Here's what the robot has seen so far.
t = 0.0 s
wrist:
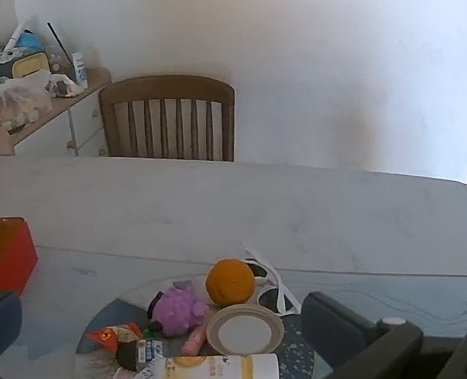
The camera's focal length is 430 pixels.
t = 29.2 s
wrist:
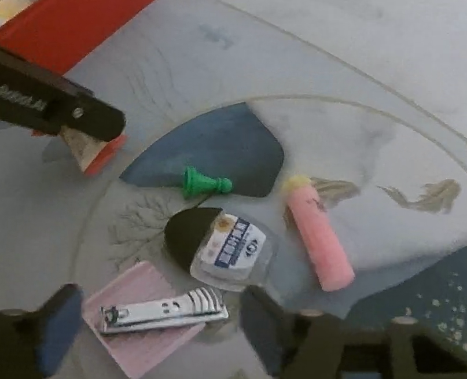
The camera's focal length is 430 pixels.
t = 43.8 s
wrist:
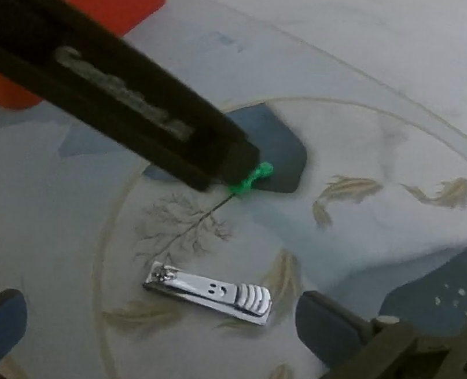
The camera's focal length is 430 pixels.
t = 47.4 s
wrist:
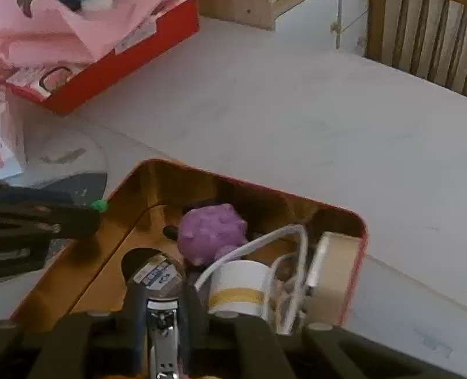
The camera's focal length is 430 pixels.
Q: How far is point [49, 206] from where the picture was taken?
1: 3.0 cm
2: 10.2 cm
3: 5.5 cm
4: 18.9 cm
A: 4: 18.9 cm
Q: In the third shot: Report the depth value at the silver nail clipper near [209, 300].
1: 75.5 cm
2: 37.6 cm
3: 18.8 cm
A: 3: 18.8 cm
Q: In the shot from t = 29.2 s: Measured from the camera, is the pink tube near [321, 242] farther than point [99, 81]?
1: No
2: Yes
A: 1: No
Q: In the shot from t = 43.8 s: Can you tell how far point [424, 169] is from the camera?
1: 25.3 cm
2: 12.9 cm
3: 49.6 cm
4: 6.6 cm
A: 1: 25.3 cm
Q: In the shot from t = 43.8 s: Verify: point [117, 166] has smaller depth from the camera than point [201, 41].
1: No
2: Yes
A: 2: Yes
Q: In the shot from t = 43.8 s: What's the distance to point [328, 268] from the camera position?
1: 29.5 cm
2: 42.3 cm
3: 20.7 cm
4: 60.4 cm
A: 3: 20.7 cm
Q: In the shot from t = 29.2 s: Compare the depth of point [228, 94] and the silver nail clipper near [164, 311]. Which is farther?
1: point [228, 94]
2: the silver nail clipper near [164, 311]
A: 1: point [228, 94]
